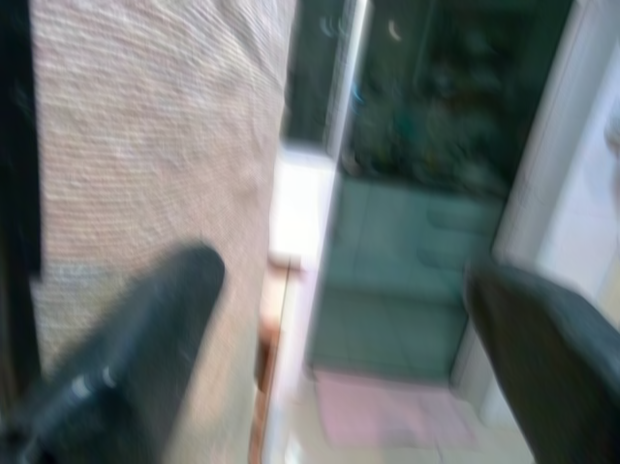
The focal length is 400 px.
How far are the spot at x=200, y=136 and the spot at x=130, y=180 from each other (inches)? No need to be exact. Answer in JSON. {"result_in": 1}
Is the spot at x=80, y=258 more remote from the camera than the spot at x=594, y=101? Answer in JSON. {"result": false}
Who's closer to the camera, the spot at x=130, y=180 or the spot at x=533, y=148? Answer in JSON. {"result": "spot at x=130, y=180"}
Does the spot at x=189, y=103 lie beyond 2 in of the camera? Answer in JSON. {"result": true}
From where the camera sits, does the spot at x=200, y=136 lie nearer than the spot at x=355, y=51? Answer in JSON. {"result": true}
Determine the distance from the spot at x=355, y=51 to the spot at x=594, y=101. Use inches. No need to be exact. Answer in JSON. {"result_in": 24}
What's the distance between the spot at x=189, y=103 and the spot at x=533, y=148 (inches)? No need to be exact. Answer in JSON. {"result_in": 47}
